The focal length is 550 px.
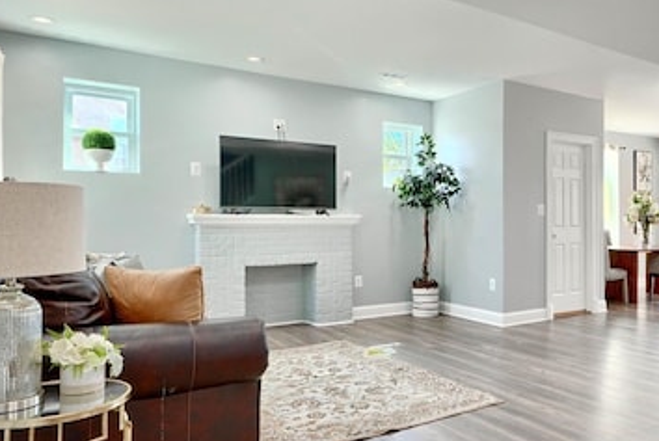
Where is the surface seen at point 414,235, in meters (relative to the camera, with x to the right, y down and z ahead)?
(1.03, 0.18, 6.37)

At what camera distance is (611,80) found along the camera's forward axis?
528 cm

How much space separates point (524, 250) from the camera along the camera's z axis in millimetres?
5523

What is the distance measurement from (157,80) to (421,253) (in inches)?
130

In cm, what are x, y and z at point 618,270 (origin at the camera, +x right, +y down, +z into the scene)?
(388, 67, 675)

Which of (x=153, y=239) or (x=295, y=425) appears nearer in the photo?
(x=295, y=425)

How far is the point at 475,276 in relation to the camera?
18.9ft

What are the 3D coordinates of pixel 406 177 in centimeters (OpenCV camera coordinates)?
(89, -48, 606)

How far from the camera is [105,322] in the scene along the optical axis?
241 cm

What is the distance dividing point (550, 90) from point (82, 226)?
528 centimetres

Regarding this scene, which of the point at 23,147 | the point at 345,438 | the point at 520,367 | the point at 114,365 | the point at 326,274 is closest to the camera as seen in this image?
the point at 114,365

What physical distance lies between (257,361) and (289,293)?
11.7 feet

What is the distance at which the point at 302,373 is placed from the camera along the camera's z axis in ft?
12.7

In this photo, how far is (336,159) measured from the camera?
19.6 feet

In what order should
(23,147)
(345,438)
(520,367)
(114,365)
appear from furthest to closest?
(23,147) > (520,367) > (345,438) > (114,365)

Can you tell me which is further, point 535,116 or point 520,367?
point 535,116

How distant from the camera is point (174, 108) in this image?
5.37m

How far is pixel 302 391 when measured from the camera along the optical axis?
3439mm

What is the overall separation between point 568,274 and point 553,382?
9.45 ft

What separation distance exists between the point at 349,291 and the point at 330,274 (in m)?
0.29

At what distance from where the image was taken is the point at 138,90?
5.24 meters

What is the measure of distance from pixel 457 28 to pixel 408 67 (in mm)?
1119

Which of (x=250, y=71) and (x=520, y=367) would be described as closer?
(x=520, y=367)
